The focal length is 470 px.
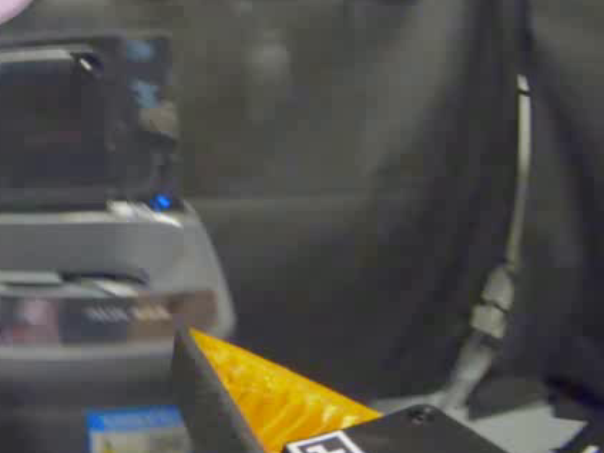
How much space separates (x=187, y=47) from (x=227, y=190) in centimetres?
26.2

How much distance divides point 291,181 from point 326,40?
0.877 ft

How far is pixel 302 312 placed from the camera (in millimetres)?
837

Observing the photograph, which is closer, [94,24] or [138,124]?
[138,124]

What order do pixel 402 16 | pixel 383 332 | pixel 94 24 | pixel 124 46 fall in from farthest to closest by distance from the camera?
pixel 383 332 → pixel 402 16 → pixel 94 24 → pixel 124 46

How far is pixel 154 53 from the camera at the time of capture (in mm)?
458

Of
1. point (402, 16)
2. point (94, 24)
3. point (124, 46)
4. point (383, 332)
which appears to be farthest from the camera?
point (383, 332)

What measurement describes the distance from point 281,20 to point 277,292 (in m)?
0.509

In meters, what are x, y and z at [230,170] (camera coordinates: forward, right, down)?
(0.726, -0.113, -0.101)

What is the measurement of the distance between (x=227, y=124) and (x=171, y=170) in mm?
242

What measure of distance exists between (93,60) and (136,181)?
0.531ft

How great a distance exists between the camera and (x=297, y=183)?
0.764 metres

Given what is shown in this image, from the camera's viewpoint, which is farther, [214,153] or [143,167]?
[214,153]

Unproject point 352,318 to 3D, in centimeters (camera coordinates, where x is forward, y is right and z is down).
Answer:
(87.4, 10.7, 19.3)

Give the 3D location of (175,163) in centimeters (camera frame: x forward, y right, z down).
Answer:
(49.2, -13.7, -7.9)

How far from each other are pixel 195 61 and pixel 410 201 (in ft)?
1.523

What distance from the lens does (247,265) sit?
2.554ft

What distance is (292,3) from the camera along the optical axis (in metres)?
0.685

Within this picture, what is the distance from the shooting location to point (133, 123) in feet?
1.526

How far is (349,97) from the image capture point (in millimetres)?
754

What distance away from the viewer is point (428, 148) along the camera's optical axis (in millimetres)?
825

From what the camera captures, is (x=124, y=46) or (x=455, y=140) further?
(x=455, y=140)

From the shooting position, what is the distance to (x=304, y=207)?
0.780 m
